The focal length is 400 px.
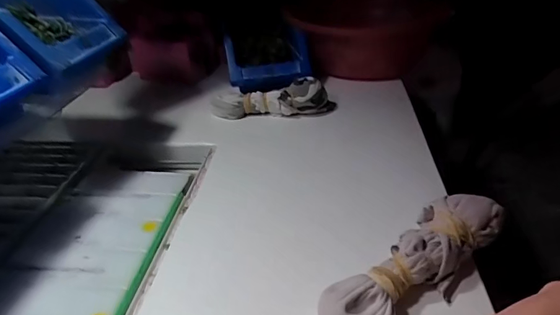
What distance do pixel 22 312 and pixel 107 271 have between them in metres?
0.061

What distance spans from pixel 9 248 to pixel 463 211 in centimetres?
38.0

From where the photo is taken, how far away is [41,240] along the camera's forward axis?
351mm

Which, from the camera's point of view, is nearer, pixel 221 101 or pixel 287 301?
pixel 221 101

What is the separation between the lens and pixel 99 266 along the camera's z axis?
0.322 m

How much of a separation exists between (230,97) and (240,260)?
298 millimetres

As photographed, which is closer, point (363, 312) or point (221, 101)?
point (363, 312)

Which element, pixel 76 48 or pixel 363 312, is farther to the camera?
pixel 76 48

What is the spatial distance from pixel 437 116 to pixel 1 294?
0.672m

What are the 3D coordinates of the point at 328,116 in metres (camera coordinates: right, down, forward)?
(0.066, -0.055, 0.548)

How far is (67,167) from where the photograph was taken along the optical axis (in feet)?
1.536

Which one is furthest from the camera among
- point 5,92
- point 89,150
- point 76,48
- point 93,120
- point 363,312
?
point 93,120

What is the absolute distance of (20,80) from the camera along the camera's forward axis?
309mm

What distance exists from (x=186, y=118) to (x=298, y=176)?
19.4 cm

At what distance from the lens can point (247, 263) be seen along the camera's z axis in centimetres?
69.4

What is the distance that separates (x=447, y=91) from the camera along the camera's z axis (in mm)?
703

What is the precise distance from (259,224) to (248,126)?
19.3 cm

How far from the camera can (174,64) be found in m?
0.660

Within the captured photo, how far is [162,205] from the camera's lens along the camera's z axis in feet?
1.258

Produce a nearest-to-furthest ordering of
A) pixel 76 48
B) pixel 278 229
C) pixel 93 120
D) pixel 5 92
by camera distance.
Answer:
pixel 5 92 < pixel 76 48 < pixel 93 120 < pixel 278 229

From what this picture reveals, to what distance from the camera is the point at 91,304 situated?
293mm

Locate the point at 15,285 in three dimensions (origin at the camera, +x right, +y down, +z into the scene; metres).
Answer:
(-0.205, 0.099, 0.311)

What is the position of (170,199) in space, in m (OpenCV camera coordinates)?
(-0.107, 0.041, 0.391)
